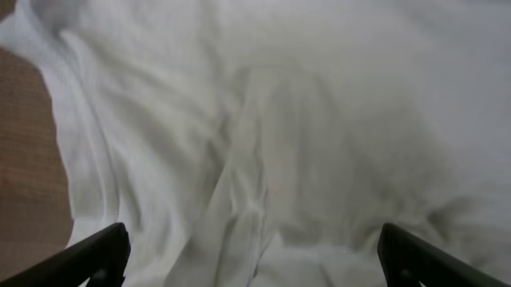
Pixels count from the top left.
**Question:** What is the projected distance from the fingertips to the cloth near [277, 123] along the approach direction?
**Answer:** 2.4 in.

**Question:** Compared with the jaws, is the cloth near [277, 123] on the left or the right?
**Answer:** Right.

